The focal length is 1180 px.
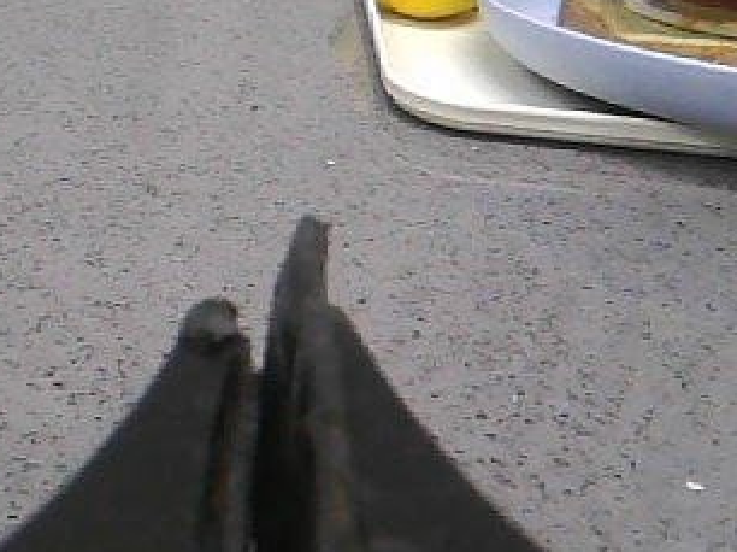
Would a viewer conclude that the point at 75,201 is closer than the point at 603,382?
No

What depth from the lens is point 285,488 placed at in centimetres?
9.9

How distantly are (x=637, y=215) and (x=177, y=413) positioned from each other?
1.100ft

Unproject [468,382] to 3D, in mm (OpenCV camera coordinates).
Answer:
(25, 26, 305)

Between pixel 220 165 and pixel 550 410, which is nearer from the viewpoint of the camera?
pixel 550 410

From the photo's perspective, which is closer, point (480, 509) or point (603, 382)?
point (480, 509)

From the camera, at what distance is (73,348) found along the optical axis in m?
0.292

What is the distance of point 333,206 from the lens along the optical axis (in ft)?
1.260

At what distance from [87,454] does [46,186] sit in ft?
0.437

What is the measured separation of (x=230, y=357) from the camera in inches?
4.25

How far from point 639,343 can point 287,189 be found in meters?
0.123

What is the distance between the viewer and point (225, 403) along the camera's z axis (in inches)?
3.98

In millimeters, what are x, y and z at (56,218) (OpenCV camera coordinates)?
(-94, -17, 351)

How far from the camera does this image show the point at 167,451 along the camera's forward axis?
0.293ft

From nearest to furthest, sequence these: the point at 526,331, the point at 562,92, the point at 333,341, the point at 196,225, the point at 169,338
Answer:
1. the point at 333,341
2. the point at 169,338
3. the point at 526,331
4. the point at 196,225
5. the point at 562,92

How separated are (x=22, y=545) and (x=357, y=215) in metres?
0.306

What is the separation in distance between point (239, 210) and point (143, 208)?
0.099 ft

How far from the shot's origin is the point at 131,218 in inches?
14.07

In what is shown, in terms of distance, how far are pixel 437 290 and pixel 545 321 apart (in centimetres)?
3.1

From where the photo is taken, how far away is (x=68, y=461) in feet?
0.837

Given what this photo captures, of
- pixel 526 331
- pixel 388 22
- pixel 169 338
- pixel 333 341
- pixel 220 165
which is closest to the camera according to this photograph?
pixel 333 341

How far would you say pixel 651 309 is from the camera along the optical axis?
35.3 centimetres

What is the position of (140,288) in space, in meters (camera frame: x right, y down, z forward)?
(-0.062, 0.003, 0.321)
